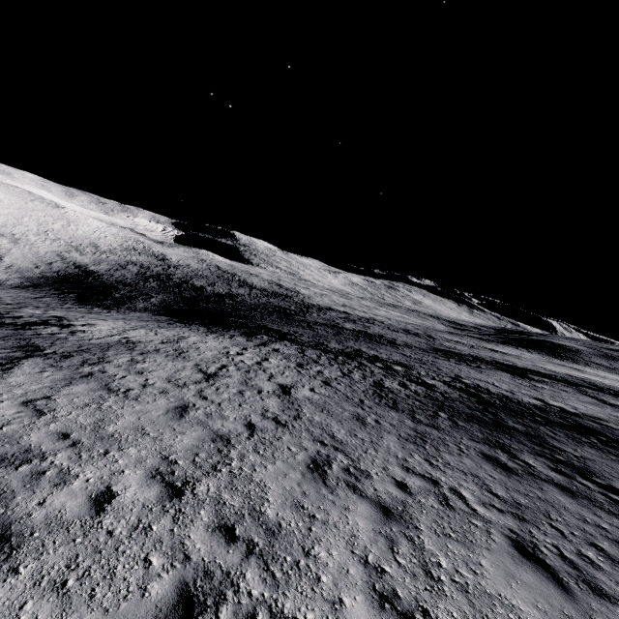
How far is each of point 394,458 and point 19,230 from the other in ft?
326

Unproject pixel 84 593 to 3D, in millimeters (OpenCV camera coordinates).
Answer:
(-2454, 3097, 3377)

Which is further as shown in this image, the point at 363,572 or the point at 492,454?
the point at 492,454

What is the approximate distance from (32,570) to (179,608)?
5.68 feet

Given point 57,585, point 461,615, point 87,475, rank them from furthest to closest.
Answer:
point 87,475
point 461,615
point 57,585

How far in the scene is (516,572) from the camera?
16.6ft

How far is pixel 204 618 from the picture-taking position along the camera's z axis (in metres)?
3.39

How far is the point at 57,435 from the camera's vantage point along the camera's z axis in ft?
20.3

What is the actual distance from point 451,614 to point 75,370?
456 inches

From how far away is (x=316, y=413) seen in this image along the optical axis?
10719 mm

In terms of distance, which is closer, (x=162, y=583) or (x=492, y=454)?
(x=162, y=583)

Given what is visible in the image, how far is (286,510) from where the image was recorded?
543 cm

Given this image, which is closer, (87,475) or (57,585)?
(57,585)

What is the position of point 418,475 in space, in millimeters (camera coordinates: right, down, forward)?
(2694, 4107, 7664)

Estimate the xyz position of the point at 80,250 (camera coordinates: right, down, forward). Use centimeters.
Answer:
(-5834, -1492, 7894)

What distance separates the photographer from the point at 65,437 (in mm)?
6188

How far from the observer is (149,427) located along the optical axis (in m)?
7.37

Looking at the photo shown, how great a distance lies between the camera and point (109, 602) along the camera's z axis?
132 inches

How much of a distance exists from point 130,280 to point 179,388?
6986 centimetres

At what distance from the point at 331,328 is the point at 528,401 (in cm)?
2825

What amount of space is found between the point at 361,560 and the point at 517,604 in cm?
226

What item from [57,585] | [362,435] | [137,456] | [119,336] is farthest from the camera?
[119,336]

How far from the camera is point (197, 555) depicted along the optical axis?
416 centimetres
